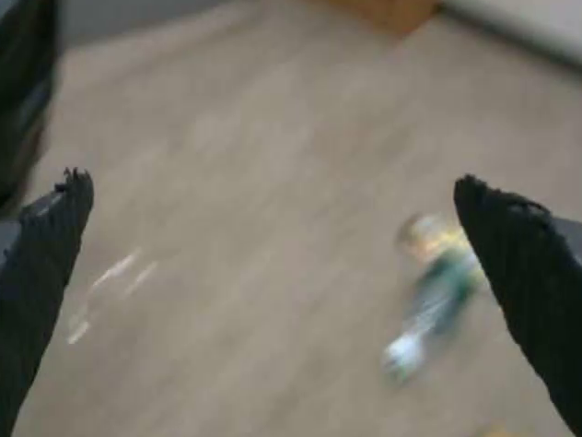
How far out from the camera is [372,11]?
1.285 metres

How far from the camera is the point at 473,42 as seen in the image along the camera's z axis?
1406 millimetres

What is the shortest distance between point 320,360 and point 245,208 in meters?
0.235

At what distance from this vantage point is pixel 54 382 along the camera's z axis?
0.473m

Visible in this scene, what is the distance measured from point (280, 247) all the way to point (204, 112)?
0.314 metres

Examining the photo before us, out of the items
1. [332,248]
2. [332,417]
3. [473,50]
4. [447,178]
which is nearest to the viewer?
[332,417]

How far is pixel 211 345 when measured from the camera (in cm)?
54.9

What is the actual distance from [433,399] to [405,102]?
61.9 centimetres

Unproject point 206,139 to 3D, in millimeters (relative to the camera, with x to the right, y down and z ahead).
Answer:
(-158, -110, 818)

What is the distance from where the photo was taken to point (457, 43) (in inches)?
53.91

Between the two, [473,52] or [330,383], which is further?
[473,52]

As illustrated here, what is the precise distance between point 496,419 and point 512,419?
21 millimetres

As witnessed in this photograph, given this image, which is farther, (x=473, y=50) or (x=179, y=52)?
(x=473, y=50)

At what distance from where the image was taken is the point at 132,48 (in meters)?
0.974

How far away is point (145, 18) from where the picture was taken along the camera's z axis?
1006 mm

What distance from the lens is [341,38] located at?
1245 mm

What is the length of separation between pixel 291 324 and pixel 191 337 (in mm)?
133

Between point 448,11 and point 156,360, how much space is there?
1.296 metres

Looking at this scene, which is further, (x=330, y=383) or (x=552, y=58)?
(x=552, y=58)

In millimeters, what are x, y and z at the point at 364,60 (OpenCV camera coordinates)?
(186, -308, 1175)

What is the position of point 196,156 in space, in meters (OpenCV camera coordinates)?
(-0.169, -0.083, 0.779)

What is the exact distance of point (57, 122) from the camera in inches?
29.69

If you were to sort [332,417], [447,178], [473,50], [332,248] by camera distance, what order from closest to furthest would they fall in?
1. [332,417]
2. [332,248]
3. [447,178]
4. [473,50]
